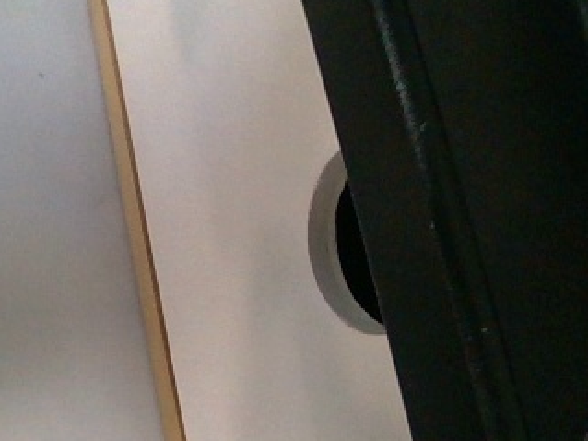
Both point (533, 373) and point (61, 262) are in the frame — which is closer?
point (533, 373)

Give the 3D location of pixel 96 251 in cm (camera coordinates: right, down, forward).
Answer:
(-6.3, 1.0, 22.8)

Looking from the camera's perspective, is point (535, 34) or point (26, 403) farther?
point (26, 403)

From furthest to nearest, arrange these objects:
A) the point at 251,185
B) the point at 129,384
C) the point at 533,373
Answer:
the point at 129,384
the point at 251,185
the point at 533,373

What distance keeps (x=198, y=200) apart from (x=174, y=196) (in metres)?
0.014

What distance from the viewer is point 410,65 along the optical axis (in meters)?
0.110

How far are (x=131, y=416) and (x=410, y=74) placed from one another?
148mm

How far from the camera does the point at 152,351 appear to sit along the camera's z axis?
22.7cm

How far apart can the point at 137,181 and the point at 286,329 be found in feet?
0.289

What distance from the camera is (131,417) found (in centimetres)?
21.6

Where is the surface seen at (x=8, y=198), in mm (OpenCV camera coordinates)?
(-87, -7, 217)

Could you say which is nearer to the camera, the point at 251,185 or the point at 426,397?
the point at 426,397

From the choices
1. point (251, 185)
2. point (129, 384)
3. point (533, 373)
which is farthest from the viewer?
point (129, 384)

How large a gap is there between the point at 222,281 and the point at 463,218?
0.329ft

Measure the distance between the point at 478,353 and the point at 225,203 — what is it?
0.103 metres

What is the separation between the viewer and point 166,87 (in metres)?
0.217

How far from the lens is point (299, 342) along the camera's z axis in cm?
17.0

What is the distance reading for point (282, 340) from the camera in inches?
6.91

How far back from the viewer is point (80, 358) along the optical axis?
0.213m

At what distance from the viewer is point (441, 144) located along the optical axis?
0.109 meters

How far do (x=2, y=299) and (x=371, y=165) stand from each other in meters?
0.138

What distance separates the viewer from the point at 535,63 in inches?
4.18

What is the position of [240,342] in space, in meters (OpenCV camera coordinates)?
(-0.014, 0.032, 0.190)
